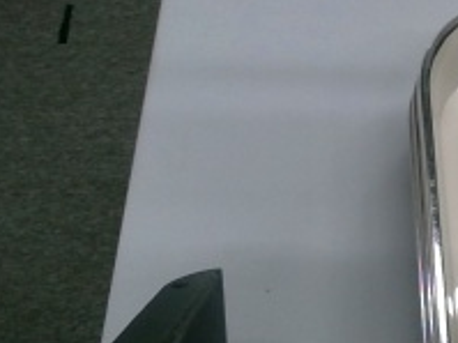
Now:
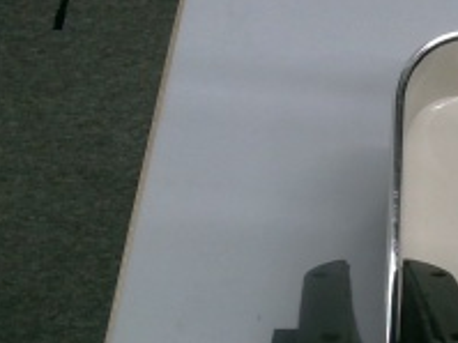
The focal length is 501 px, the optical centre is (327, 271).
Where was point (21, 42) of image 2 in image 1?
[28, 58]
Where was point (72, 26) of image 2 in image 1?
[76, 39]
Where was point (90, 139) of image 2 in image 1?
[101, 149]
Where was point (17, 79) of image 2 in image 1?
[25, 95]
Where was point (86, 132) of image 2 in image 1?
[96, 142]
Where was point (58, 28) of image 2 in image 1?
[63, 42]
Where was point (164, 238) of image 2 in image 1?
[163, 209]
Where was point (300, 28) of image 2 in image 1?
out of view
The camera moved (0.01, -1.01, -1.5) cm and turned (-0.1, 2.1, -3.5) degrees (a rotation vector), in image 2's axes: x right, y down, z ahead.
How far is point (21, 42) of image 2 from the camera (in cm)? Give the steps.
Same point in image 1: (28, 58)
Lens distortion: small
With the camera's turn undone = (28, 58) rotated by (0.1, -2.1, 3.5) degrees = (16, 33)
Disparity in y = 33 − 42 = -9 px, too small to triangulate
Depth ≈ 93.1 cm
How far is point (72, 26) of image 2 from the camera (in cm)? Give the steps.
Same point in image 1: (76, 39)
Lens distortion: small
With the camera's turn undone = (76, 39) rotated by (0.1, -2.1, 3.5) degrees = (67, 18)
Disparity in y = 18 − 26 = -8 px, too small to triangulate
Depth ≈ 95.5 cm
